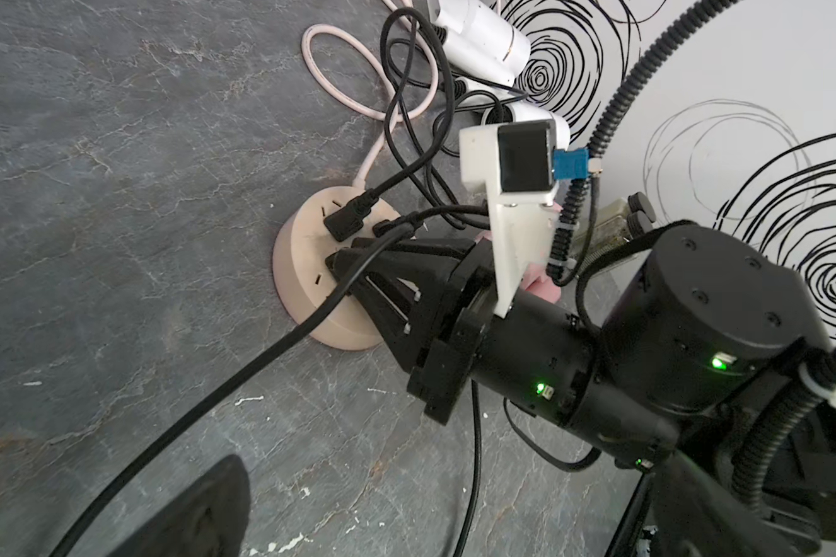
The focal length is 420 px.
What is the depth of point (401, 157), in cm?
41.1
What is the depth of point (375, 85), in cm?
43.8
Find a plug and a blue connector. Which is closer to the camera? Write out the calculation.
Plug: pixel (343, 221), depth ≈ 28.4 cm
Blue connector: pixel (570, 164), depth ≈ 20.6 cm
Compare the depths: 20.6 < 28.4
Closer to the camera: blue connector
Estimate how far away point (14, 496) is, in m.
0.169
